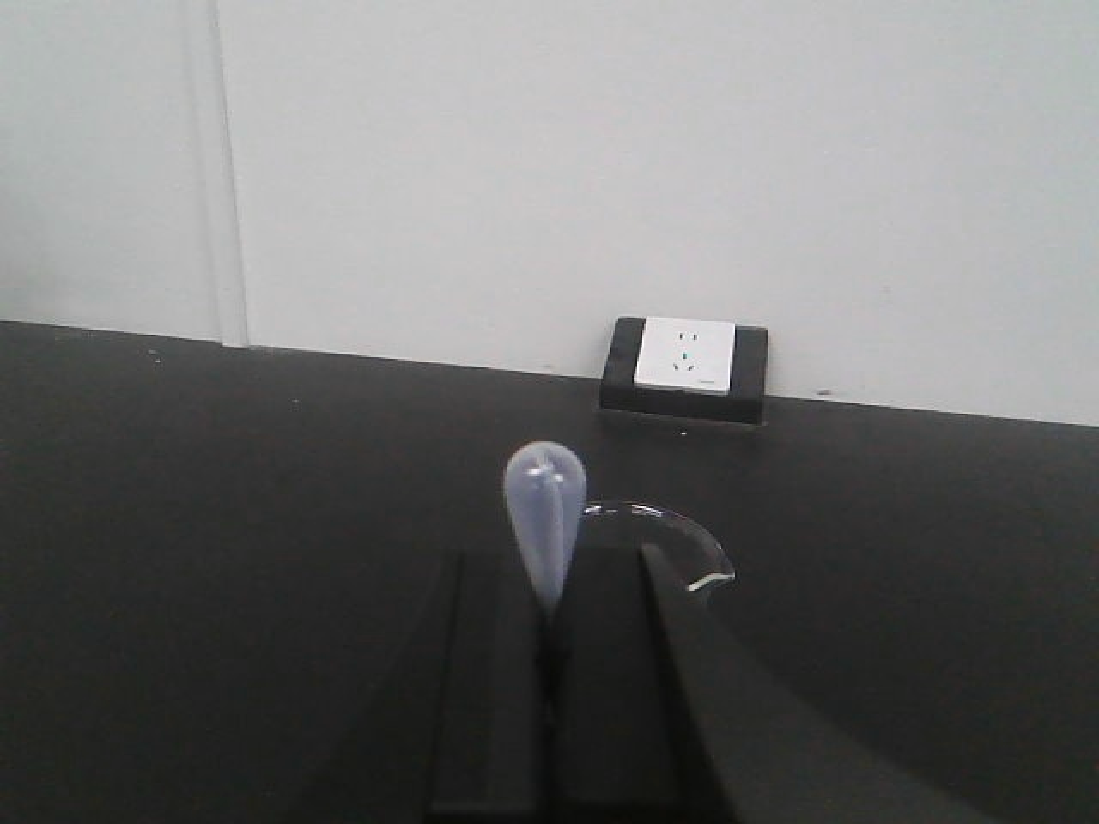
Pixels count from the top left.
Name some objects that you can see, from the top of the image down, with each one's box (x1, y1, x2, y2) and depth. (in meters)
- white power outlet: [634, 318, 735, 395]; 0.795 m
- clear glass bowl: [577, 500, 735, 603]; 0.525 m

